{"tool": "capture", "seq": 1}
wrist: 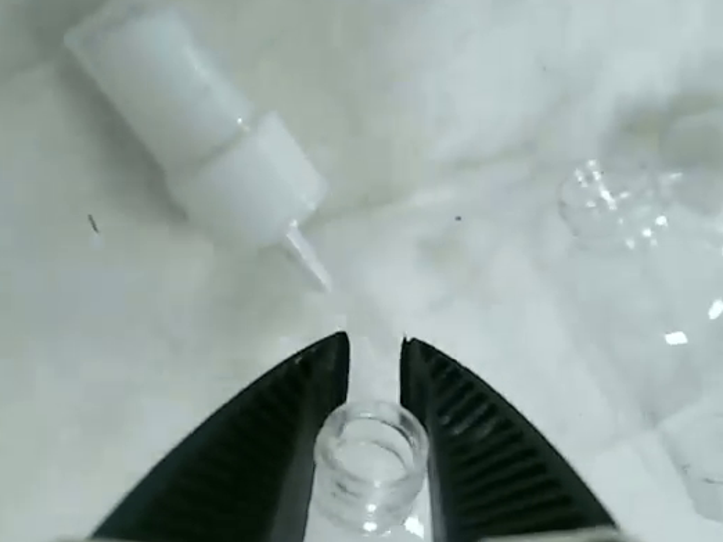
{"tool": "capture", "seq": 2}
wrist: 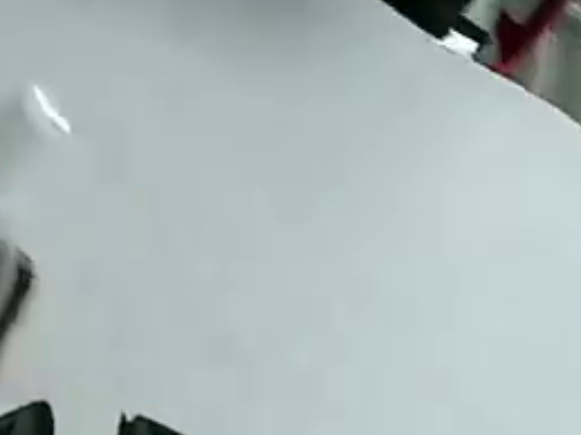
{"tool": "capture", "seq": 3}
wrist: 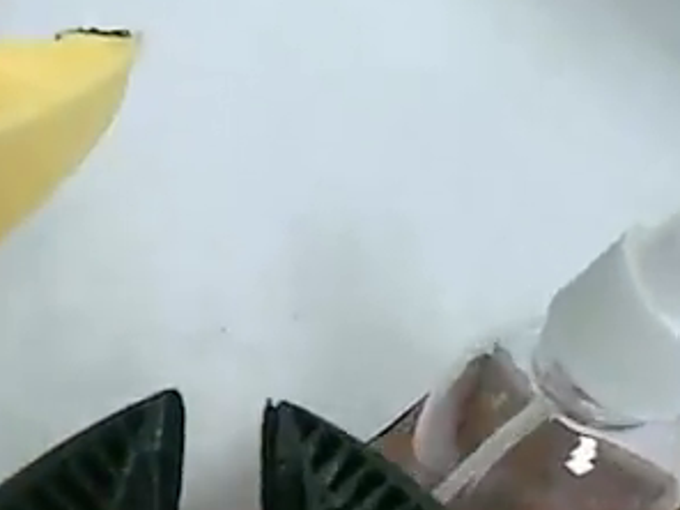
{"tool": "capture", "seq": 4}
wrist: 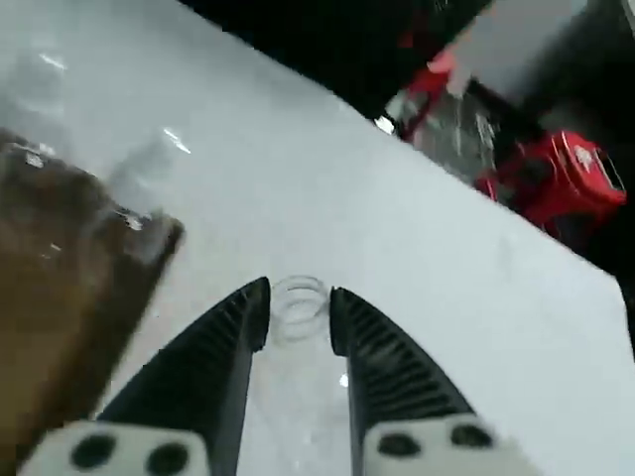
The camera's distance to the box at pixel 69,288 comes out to 27.6 centimetres.
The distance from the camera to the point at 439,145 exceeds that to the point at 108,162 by 153.0 centimetres.
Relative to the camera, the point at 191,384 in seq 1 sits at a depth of 15.1 centimetres.
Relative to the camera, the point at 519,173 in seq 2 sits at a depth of 47.2 centimetres.
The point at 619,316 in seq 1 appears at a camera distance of 17.1 centimetres.
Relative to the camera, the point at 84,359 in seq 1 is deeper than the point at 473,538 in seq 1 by 5.7 centimetres.
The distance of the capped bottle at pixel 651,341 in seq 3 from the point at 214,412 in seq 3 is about 15.4 centimetres.
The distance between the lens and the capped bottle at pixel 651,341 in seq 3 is 13.7 centimetres.
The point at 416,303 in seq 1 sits 15.8 centimetres from the camera.
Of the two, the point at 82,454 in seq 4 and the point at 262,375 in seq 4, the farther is the point at 262,375 in seq 4.
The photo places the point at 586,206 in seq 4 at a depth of 148.3 centimetres.
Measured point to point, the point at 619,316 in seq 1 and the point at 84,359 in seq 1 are 13.7 centimetres apart.
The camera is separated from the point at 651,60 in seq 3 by 39.3 centimetres.
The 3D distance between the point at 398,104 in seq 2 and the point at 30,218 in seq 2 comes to 18.1 centimetres.
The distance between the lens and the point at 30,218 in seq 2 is 36.4 centimetres.
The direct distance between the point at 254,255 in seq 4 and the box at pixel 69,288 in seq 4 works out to 12.3 centimetres.
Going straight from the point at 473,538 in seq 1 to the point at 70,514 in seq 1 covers 11.5 centimetres.
